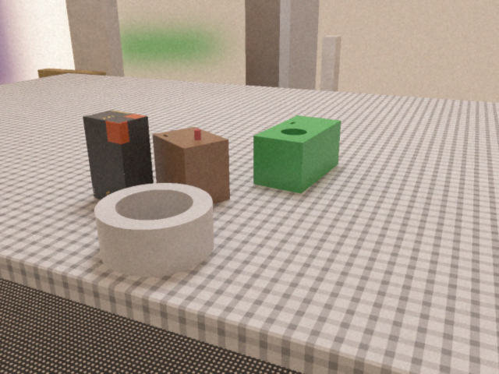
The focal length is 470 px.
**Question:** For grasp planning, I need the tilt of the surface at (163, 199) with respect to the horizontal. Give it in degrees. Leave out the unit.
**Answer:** 90

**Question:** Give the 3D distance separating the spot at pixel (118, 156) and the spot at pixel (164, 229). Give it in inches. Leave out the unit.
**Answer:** 6.7

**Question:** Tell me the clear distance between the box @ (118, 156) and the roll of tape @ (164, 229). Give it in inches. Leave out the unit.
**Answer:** 2.0

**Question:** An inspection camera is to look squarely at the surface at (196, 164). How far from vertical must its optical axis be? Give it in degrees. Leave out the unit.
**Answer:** 90

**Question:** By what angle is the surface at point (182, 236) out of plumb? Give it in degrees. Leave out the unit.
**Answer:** 0

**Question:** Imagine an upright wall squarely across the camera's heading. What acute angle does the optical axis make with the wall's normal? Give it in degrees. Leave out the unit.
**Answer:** 21

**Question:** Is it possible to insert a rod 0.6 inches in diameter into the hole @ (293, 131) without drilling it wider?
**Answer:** Yes.

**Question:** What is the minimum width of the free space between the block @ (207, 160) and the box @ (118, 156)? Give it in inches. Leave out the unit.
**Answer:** 0.4

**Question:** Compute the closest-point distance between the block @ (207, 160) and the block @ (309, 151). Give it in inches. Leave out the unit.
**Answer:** 2.2

